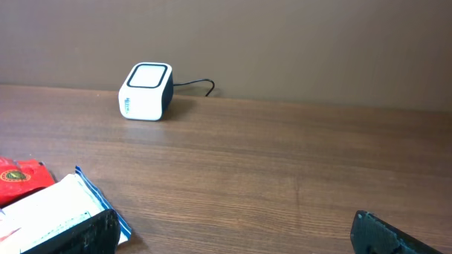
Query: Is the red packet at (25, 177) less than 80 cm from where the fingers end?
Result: Yep
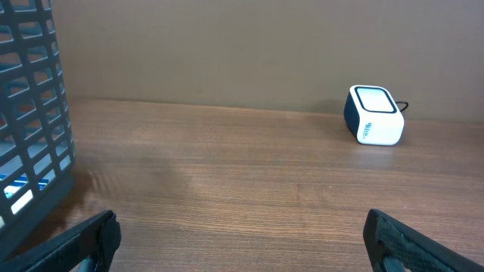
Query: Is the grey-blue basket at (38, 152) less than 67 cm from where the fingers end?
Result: Yep
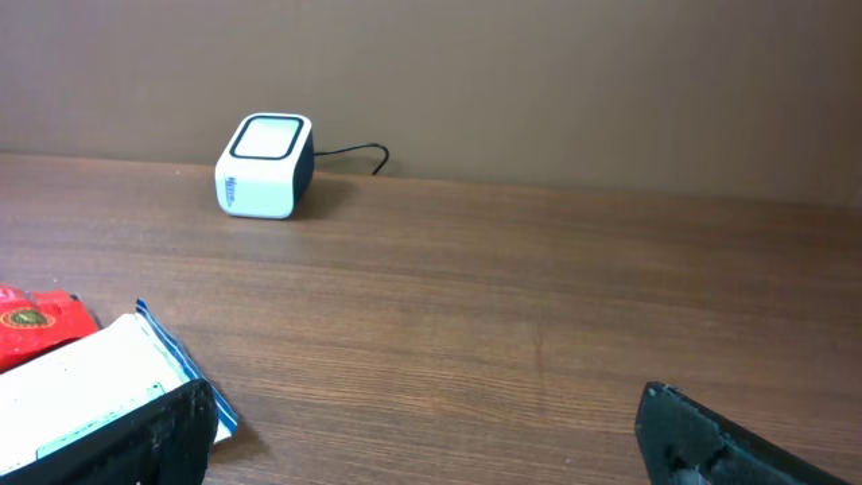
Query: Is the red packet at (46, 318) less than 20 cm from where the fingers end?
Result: Nope
